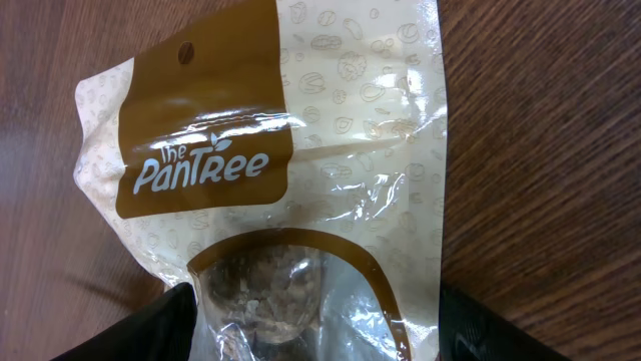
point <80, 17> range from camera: 16.5 centimeters.
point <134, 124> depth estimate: 11.0 centimeters.
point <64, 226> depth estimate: 21.3 centimeters.
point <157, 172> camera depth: 10.4 centimeters.
